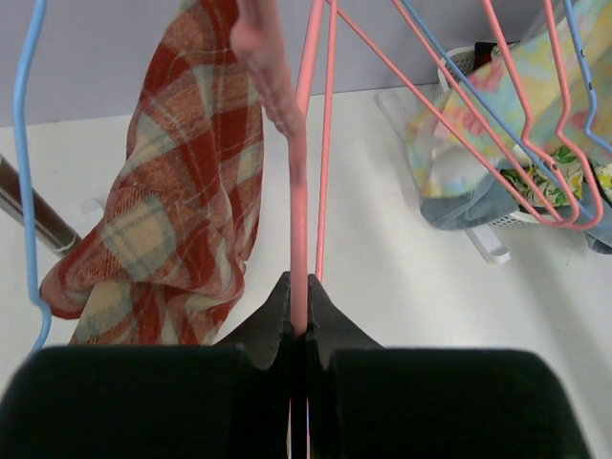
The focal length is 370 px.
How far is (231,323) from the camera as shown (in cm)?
52.8

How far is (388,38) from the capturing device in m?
0.622

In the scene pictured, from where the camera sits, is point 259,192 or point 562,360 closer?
point 259,192

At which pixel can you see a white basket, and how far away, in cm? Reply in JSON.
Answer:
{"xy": [517, 220], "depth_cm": 56.7}

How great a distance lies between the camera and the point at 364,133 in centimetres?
68.3

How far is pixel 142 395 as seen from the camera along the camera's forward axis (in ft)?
0.104

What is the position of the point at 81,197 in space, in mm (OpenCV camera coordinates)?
(-353, -56, 578)

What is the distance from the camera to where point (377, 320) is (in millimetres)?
551

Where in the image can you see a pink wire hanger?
(299,220)

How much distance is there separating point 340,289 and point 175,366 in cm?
54.0

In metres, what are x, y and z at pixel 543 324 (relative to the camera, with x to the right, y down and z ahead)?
(0.368, 0.143, 0.574)

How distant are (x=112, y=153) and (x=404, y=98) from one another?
54.0 cm

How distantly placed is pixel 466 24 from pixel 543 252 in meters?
0.410

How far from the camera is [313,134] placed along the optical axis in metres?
0.668

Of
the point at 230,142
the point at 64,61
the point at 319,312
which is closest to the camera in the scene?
the point at 319,312

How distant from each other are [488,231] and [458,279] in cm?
9.6

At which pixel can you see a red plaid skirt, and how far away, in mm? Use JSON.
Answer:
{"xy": [182, 191], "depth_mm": 254}

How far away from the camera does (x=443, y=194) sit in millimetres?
523

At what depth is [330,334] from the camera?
0.277 feet

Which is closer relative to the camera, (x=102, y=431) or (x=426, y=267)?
(x=102, y=431)
